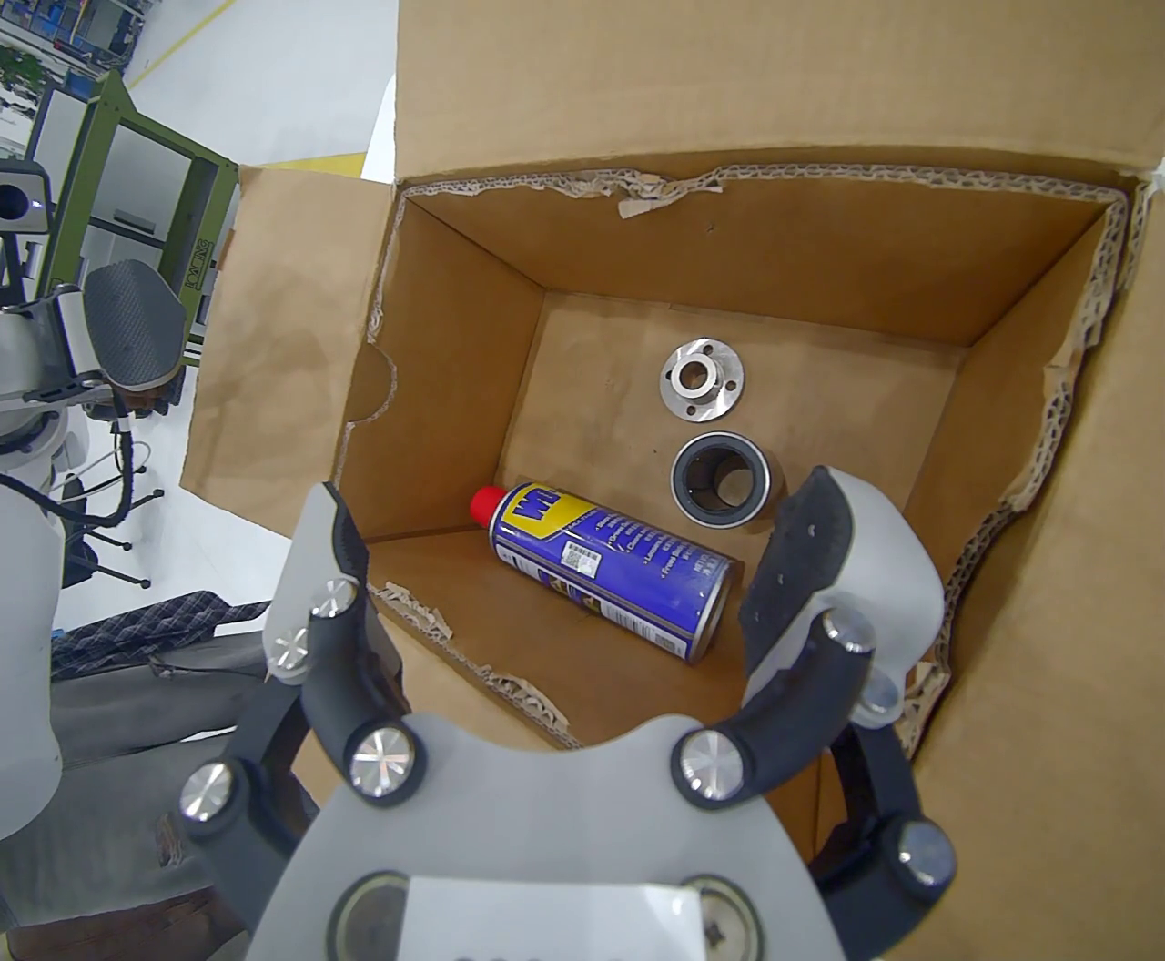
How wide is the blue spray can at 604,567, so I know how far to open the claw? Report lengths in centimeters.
It's about 6.2 centimeters across.

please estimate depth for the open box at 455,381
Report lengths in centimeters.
Close to 31.8 centimeters.

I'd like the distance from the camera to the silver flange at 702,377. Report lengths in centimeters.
I'd estimate 29.7 centimeters.

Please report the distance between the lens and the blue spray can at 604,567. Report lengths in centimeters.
Looks like 26.2 centimeters.

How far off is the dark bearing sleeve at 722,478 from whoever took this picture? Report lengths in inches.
Roughly 10.6 inches.

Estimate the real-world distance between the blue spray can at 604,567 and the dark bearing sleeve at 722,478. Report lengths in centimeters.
I'd say 9.2 centimeters.

